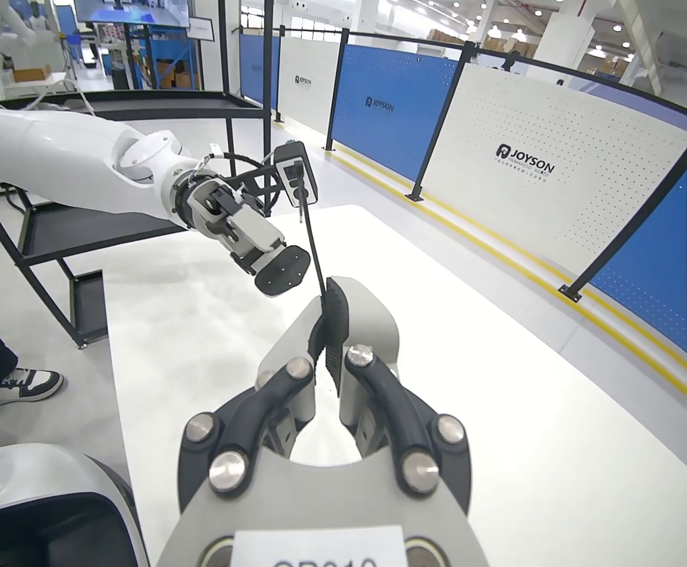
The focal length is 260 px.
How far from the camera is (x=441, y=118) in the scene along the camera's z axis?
1.613 m

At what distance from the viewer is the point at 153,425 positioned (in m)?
0.257

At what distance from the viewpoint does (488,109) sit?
1.417 metres

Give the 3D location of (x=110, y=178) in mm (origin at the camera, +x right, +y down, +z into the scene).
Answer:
(-252, -110, 281)

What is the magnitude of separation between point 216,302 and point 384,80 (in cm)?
208.4

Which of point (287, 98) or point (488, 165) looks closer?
point (488, 165)

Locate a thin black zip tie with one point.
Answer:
(314, 255)

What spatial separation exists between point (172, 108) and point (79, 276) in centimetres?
72.8

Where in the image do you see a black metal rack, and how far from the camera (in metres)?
[55,225], 0.742 metres

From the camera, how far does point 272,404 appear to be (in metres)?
0.071

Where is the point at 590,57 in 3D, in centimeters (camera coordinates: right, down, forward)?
(452.1, -389.7, 405.4)

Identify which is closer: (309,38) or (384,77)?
(384,77)

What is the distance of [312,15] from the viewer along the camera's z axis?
14.466 ft

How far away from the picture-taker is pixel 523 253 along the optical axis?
1567mm

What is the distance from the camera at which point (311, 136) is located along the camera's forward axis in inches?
102.16

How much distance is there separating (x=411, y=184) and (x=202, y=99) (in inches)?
60.87

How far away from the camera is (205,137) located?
2250 millimetres

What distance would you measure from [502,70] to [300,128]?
1.915 m
